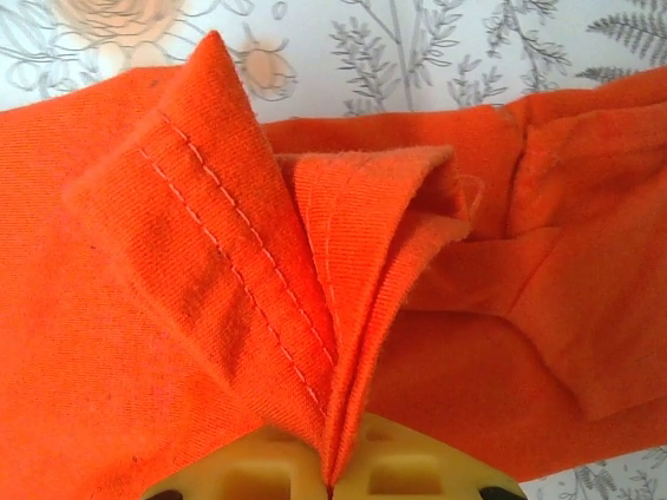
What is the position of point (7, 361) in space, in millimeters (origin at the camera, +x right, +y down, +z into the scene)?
(-87, 30, 119)

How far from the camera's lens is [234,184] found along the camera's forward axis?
6.9cm

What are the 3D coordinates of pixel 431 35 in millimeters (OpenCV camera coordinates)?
(36, -80, 174)

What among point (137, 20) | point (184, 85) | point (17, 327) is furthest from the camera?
point (137, 20)

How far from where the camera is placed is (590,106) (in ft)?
0.59

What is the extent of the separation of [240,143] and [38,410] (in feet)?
0.34

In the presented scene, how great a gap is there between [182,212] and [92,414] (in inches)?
3.27

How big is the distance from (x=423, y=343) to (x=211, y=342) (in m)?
0.12

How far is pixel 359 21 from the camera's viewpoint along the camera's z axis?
6.58 inches

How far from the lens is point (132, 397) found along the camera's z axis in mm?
115

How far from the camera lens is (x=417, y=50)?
0.568 ft

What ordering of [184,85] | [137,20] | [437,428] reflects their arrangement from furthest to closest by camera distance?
[437,428]
[137,20]
[184,85]

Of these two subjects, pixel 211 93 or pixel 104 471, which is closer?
pixel 211 93

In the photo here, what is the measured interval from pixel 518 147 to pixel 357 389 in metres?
0.14

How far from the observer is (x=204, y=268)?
68 millimetres

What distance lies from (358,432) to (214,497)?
24mm

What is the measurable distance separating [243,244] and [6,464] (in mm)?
115

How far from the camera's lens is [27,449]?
124mm

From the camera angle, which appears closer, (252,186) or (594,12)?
(252,186)

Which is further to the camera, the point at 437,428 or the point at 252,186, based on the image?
the point at 437,428

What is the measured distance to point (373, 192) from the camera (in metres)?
0.07

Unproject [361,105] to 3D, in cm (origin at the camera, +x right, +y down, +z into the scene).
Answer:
(1.0, -5.3, 17.1)

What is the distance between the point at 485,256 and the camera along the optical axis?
0.569ft
